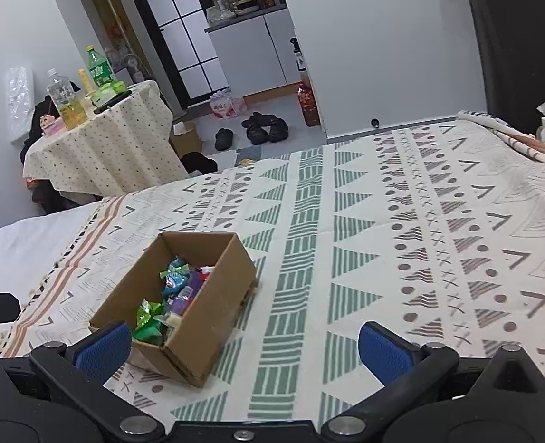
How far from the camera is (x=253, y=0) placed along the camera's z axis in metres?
2.59

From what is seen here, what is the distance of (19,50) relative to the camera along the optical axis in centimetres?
150.6

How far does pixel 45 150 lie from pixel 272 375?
41.57 inches

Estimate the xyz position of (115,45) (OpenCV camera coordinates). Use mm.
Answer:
(-1499, -1753, 2940)

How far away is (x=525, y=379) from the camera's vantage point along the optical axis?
6.5cm

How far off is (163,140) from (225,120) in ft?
5.29

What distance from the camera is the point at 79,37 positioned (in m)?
1.59

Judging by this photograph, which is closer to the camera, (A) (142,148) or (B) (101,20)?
(A) (142,148)

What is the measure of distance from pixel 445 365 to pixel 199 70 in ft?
11.89

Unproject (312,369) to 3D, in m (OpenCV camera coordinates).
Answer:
(0.049, 0.169, 0.382)

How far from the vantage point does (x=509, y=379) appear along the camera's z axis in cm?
7.0

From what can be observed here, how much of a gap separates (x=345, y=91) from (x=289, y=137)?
0.53m

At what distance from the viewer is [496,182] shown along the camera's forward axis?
51.8 cm

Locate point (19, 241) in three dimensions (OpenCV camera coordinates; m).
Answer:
(-0.904, 0.062, 1.038)

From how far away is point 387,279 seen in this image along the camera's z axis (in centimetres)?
45.7

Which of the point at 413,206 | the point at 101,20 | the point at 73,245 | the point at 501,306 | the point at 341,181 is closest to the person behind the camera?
the point at 501,306

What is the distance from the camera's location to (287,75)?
2731mm

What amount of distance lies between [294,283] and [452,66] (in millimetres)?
1527

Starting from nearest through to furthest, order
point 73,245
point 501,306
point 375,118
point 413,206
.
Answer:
point 501,306 → point 413,206 → point 73,245 → point 375,118

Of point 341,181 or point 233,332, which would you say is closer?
point 233,332

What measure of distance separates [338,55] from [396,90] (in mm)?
331

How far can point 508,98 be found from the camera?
62.6cm
